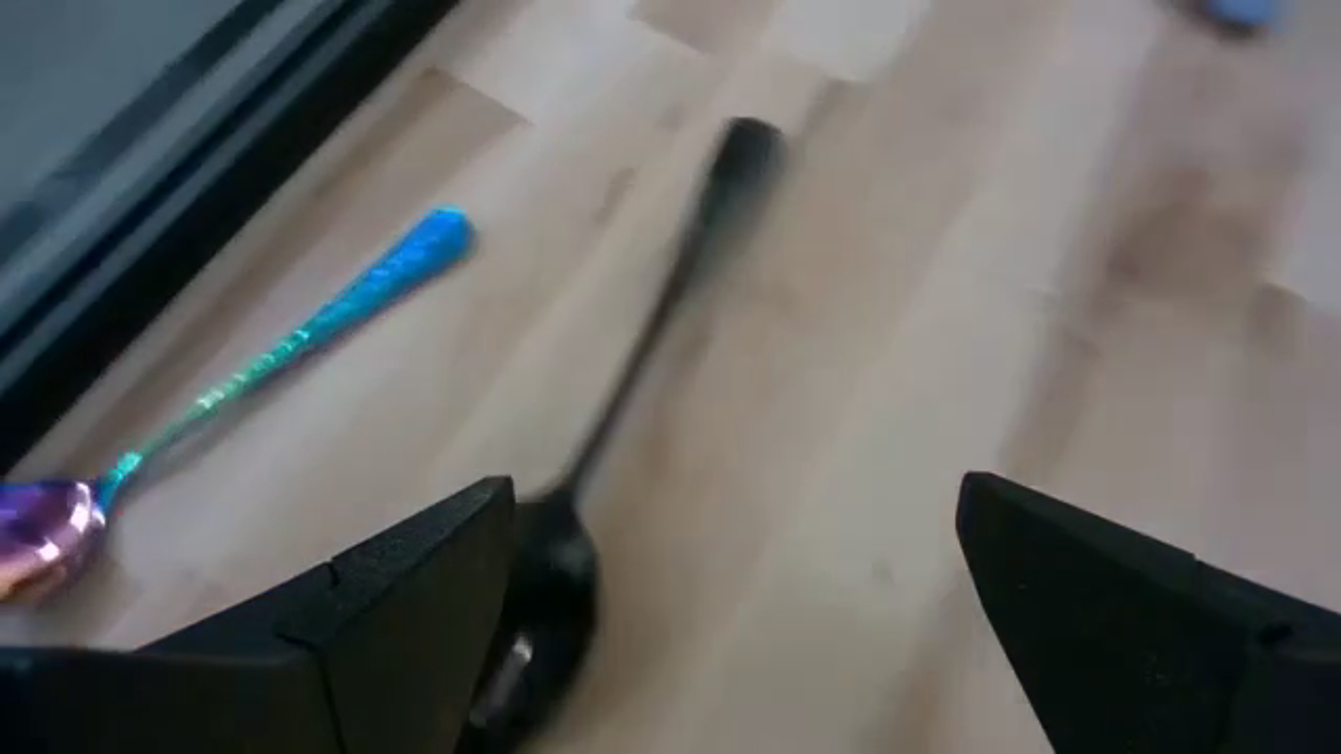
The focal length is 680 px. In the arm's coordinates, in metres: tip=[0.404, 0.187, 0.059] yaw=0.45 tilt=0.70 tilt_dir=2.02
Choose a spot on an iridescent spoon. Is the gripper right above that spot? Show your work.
Iridescent spoon: at (233, 388)
Spot straight below the gripper: (718, 550)
Offset right in the picture ≈ -0.134 m
Offset up in the picture ≈ 0.044 m
Picture right, in the arm's axes = (cos(yaw), sin(yaw)) = (cos(0.45), sin(0.45)) = (0.900, 0.435)
Picture up, in the arm's axes = (-sin(yaw), cos(yaw)) = (-0.435, 0.900)
Move = offset right × picture right + offset up × picture up = -0.134 × (0.900, 0.435) + 0.044 × (-0.435, 0.900) = (-0.140, -0.019) m
New position = tip + move = (0.404, 0.187) + (-0.140, -0.019) = (0.264, 0.168) m
Distance to move = √((-0.140)² + (-0.019)²) = 0.141 m
Lined up (within 0.02 m)? 0.141 ≥ 0.02, so no
